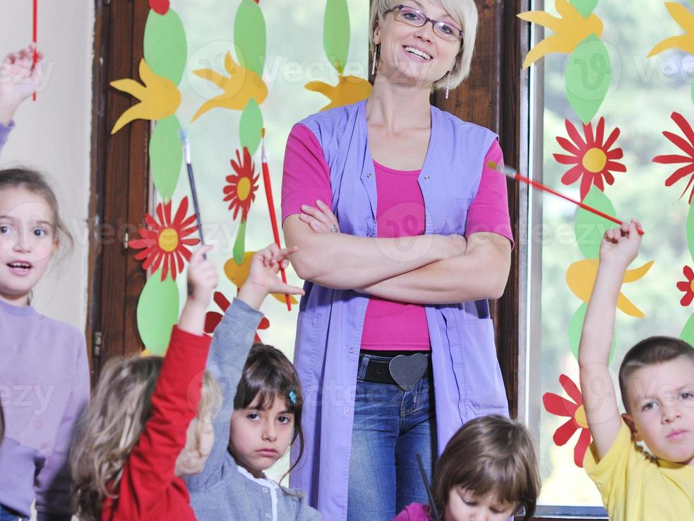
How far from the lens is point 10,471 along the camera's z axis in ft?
7.03

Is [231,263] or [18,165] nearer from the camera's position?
[18,165]

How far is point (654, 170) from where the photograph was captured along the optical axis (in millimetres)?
3069

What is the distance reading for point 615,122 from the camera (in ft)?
10.2

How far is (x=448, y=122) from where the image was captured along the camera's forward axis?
2705 mm

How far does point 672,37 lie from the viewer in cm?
308

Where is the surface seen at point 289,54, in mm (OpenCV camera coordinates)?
(-158, -562, 3334)

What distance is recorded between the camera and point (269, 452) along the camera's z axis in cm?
238

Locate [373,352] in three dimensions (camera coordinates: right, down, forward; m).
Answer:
(0.06, 0.19, 2.52)

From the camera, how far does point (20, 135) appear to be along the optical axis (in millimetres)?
3184

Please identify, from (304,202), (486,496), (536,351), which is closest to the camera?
(486,496)

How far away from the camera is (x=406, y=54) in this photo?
8.57 ft

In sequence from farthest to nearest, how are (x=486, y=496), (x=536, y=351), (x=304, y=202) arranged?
(x=536, y=351) > (x=304, y=202) > (x=486, y=496)

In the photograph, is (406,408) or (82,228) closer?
(406,408)

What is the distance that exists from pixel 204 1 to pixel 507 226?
1.28 m

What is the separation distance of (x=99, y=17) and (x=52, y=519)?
5.60 ft

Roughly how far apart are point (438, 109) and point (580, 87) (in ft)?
1.77

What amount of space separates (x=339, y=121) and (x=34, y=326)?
0.82 meters

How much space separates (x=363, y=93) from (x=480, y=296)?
36.4 inches

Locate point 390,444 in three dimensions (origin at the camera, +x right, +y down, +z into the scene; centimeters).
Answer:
(9, 38, 251)

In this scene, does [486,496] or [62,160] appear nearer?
[486,496]

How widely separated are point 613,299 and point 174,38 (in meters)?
1.62

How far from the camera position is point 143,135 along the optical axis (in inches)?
135
